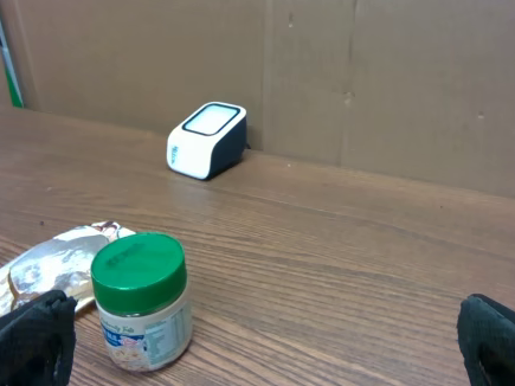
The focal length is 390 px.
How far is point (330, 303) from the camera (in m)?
0.357
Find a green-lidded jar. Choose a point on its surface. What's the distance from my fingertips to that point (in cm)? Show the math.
Where the fingertips would meet: at (275, 312), depth ≈ 9.5 cm
Green-lidded jar: at (139, 269), depth ≈ 26.9 cm
Ahead = object depth − fingertip depth = 26.9 − 9.5 = 17.4 cm
Right of the fingertips ≈ -9.6 cm
Down from the fingertips ≈ 3.4 cm
Straight-line distance = √(ahead² + right² + down²) = √(17.4² + (-9.6)² + 3.4²) = 20.2 cm
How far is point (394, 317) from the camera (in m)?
0.341
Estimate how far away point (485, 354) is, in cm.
8.3
